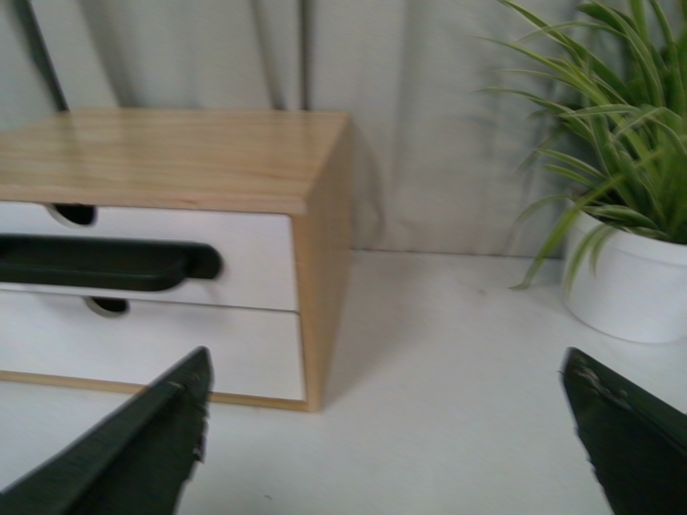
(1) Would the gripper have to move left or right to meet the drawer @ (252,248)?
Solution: left
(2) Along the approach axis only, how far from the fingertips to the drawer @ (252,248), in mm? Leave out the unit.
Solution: 183
